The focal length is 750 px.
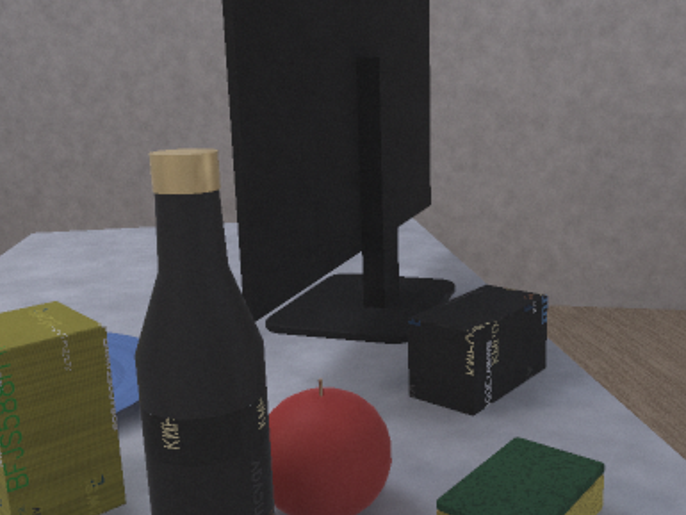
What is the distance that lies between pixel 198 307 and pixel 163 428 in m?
0.06

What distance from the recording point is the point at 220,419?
34.4cm

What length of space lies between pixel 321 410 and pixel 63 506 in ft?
0.55

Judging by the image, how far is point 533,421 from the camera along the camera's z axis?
22.63 inches

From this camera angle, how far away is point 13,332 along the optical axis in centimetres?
45.6

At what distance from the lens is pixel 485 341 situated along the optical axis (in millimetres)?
586

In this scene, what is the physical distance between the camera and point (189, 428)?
343mm

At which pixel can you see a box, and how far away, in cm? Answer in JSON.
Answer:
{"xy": [476, 348], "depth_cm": 57.7}

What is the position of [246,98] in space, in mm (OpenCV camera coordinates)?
(-71, -119, 575)

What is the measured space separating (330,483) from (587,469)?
6.04 inches

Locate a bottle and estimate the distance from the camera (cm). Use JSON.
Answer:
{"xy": [204, 414], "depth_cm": 34.2}

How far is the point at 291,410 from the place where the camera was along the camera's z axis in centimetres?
44.4

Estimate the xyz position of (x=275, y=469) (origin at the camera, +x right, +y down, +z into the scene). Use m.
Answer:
(-0.038, 0.120, 0.431)

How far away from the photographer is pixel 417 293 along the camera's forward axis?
2.923 feet

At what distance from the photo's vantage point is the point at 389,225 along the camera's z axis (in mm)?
836

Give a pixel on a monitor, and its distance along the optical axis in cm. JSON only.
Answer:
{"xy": [323, 106], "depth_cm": 71.2}
